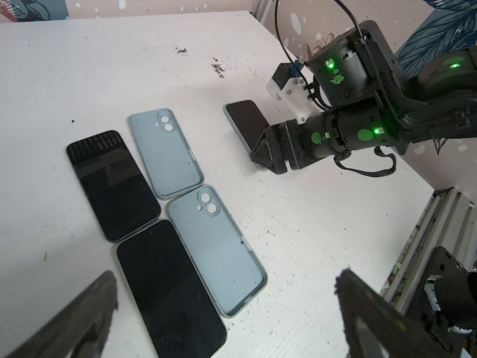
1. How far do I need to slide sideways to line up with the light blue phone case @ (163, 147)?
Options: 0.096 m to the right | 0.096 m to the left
0.096 m to the left
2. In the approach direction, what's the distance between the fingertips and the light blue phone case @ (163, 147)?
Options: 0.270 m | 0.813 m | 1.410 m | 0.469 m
0.270 m
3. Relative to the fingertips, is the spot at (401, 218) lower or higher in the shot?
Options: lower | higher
higher
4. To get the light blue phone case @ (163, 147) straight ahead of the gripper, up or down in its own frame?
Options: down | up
down
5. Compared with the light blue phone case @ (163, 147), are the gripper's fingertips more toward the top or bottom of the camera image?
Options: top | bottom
bottom
